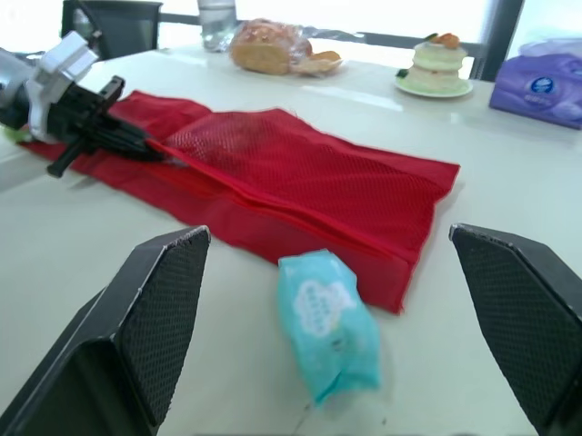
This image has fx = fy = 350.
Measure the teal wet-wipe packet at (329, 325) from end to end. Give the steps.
Real span ≈ 8.4 cm
Opposite edges: (300, 255), (355, 388)
Span in the image = √((355 - 300)² + (388 - 255)²) = 144 px
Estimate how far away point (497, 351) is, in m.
0.080
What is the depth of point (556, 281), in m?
0.066
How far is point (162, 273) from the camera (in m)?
0.071
